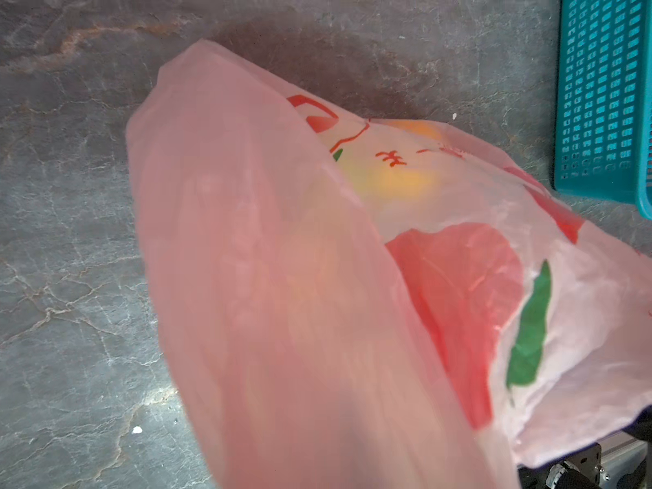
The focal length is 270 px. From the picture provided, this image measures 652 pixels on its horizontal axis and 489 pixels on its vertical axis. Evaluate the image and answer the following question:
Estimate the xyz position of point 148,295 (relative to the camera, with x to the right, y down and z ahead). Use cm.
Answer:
(-14.4, 3.9, 23.1)

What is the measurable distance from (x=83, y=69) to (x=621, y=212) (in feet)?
2.267

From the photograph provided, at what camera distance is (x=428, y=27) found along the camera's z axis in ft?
0.968

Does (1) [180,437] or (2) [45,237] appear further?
(1) [180,437]

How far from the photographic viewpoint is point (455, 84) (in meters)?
0.310

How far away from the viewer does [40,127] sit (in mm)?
205

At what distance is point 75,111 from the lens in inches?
8.27

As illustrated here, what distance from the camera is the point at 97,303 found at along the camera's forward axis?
22.1 centimetres

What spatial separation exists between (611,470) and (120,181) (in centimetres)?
79.3

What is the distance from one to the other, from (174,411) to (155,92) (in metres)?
0.245

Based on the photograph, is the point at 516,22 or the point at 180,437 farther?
the point at 516,22

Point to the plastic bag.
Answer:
(287, 254)

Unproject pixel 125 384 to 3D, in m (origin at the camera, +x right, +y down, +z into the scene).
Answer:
(-0.161, 0.105, 0.230)

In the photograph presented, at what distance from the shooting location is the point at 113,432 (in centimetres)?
23.0

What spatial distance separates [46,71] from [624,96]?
1.707ft

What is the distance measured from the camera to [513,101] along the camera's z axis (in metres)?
0.338

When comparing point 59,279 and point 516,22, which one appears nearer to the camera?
point 59,279

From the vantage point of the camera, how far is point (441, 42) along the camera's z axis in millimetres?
301
